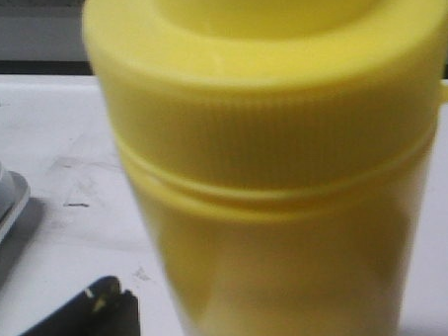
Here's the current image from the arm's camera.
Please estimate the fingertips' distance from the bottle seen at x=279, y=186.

about 5.0 cm

